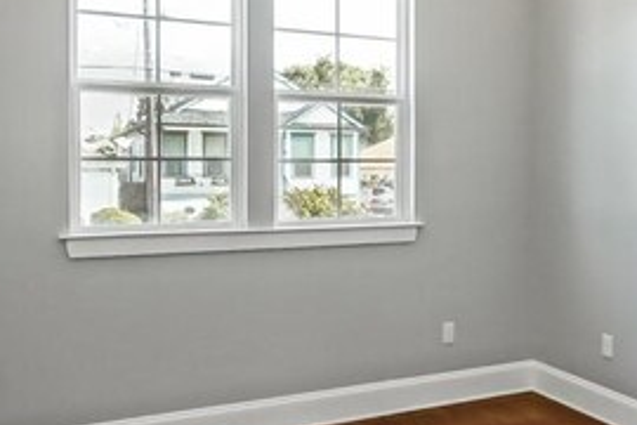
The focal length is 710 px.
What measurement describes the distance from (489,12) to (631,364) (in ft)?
6.47

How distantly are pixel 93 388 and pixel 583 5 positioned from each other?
2.99m

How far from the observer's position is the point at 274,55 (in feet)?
11.2

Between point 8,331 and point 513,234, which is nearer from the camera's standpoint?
point 8,331

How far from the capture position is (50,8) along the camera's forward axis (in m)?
3.00

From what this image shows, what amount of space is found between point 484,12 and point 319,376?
2.12m

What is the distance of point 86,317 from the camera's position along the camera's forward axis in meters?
3.15

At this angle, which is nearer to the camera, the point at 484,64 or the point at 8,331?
the point at 8,331

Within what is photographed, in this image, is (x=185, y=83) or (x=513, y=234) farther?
(x=513, y=234)

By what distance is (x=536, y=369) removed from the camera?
400 centimetres

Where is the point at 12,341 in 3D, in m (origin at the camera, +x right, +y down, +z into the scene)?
(-1.22, 0.51, 3.05)

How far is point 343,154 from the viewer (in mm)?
3665

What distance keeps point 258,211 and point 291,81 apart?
658 millimetres

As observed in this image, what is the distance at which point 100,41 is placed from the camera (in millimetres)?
3159

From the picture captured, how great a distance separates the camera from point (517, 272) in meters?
4.01

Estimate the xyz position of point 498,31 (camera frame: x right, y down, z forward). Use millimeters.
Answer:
(1016, -1016, 3855)

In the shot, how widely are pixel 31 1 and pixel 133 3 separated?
42 cm

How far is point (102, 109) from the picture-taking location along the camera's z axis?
3184 millimetres

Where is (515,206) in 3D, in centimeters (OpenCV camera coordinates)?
(113, -4, 398)

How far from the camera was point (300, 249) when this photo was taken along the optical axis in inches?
138

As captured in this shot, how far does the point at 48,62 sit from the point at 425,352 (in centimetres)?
231
